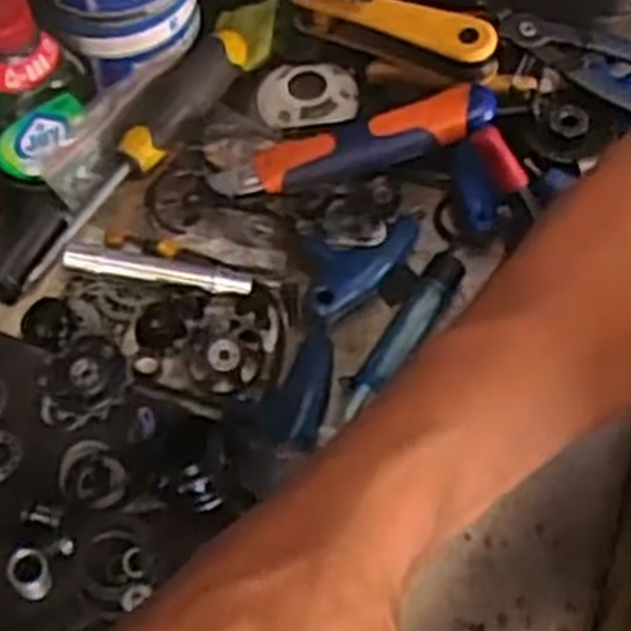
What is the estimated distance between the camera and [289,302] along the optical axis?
60.9 cm

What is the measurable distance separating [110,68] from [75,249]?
113 mm

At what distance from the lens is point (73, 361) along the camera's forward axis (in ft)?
1.878

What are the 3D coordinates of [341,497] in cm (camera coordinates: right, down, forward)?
(0.6, 4.8, 29.4)

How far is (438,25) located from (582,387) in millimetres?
322

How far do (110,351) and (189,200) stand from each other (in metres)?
0.102

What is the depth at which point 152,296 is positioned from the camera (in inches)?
23.02

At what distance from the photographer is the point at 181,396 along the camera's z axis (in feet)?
1.872

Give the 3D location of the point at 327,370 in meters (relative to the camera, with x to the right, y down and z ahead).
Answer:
(0.005, 0.028, 0.565)

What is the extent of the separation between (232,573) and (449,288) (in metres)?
0.334

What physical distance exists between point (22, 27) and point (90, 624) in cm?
29.5

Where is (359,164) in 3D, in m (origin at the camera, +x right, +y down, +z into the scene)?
(0.025, -0.088, 0.607)

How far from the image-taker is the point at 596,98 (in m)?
0.627

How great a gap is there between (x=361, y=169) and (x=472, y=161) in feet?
0.208

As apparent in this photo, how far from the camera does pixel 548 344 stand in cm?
33.4

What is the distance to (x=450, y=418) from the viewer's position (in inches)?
12.26

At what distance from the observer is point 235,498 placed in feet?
1.778

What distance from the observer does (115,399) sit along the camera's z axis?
563 mm
